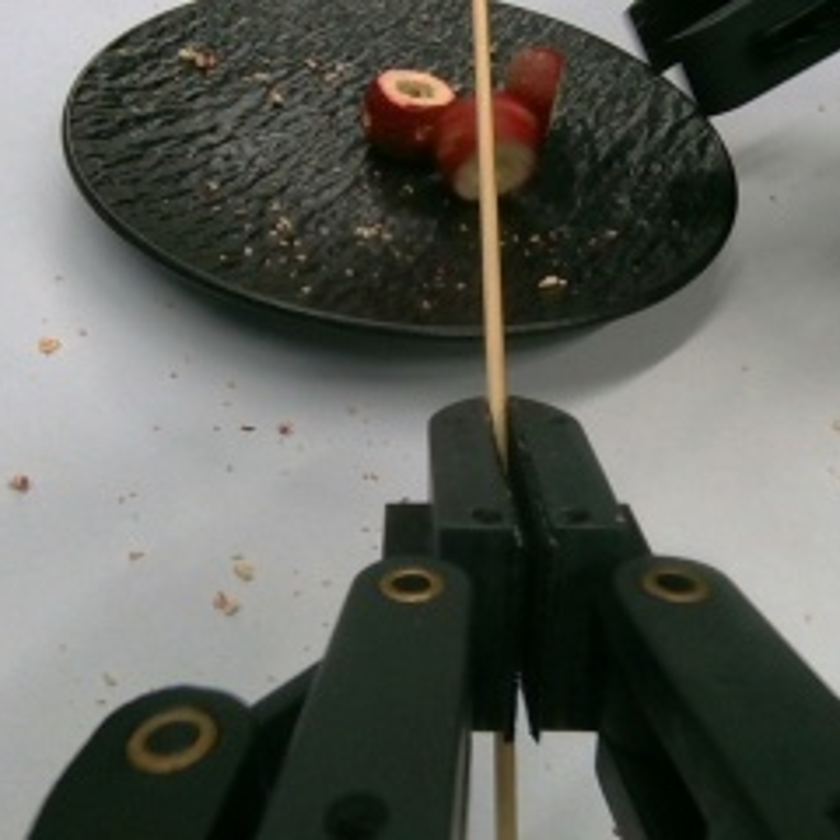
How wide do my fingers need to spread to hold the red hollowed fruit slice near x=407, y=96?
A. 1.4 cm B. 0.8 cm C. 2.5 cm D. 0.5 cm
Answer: C. 2.5 cm
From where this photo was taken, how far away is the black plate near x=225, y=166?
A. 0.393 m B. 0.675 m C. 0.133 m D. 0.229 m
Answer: D. 0.229 m
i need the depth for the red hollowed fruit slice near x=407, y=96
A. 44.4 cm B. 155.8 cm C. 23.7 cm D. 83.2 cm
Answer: C. 23.7 cm
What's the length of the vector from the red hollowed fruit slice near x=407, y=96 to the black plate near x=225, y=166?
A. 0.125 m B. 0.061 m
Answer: B. 0.061 m
